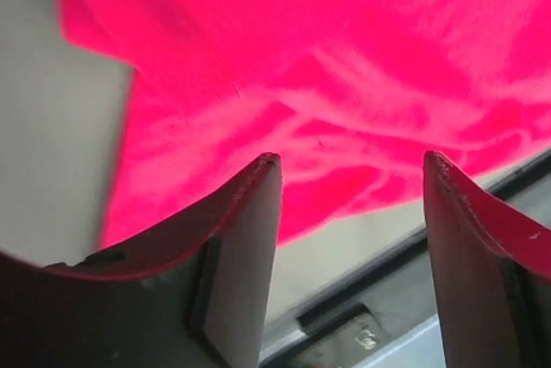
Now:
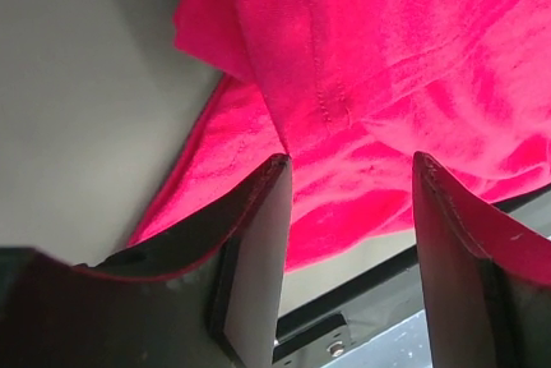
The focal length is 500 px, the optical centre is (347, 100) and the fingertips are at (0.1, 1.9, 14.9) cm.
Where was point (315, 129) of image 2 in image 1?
[208, 102]
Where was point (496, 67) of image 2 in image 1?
[421, 35]
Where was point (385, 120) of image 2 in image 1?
[287, 91]
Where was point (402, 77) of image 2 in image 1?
[283, 45]
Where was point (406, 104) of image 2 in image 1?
[308, 75]
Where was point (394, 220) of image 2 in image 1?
[367, 198]
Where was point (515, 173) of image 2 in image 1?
[488, 142]
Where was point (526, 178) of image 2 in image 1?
[505, 147]
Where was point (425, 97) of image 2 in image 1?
[339, 69]
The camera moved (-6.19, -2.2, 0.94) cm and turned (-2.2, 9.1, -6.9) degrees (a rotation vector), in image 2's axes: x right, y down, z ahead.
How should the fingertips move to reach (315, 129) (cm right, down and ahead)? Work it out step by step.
Same point in image 1: (208, 102)
Lens distortion: small
Without the rotation = (208, 102) rotated by (2.2, -9.1, 6.9) degrees = (120, 60)
Shift in x = 120 - 315 = -195 px
Pixels from centre = 120 - 347 = -227 px
Depth = (focal length * move right - pixels from centre * move ahead) / shift = (500 * (-6.19) - (-227) * 0.94) / (-195) = (-3095 - (-213.38)) / (-195) = -2881.62 / (-195) = 14.8 cm
Right of the camera = (x - centre x) * depth / focal length = (315 - 347) * 14.8 / 500 = -0.9 cm
Down from the camera = (y - centre y) * depth / focal length = (129 - 100) * 14.8 / 500 = 0.9 cm
From the fingertips = (right, down, depth) - fingertips = (-0.9, 0.9, 14.8) - (0.1, 1.9, 14.9) = (-1.0, -1.0, -0.1) cm
Would the fingertips close on that exact spot? maybe
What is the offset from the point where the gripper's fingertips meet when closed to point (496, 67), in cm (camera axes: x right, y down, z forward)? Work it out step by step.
Same point in image 1: (421, 35)
Lens distortion: small
Without the rotation = (421, 35) rotated by (2.2, -9.1, 6.9) degrees = (350, 21)
Shift in x = 350 - 496 = -146 px
Pixels from centre = 350 - 347 = 3 px
Depth = (focal length * move right - pixels from centre * move ahead) / shift = (500 * (-6.19) - 3 * 0.94) / (-146) = (-3095 - 2.82) / (-146) = -3097.82 / (-146) = 21.2 cm
Right of the camera = (x - centre x) * depth / focal length = (496 - 347) * 21.2 / 500 = 6.3 cm
Down from the camera = (y - centre y) * depth / focal length = (67 - 100) * 21.2 / 500 = -1.4 cm
From the fingertips = (right, down, depth) - fingertips = (6.3, -1.4, 21.2) - (0.1, 1.9, 14.9) = (6.2, -3.3, 6.3) cm
Would the fingertips close on that exact spot? no
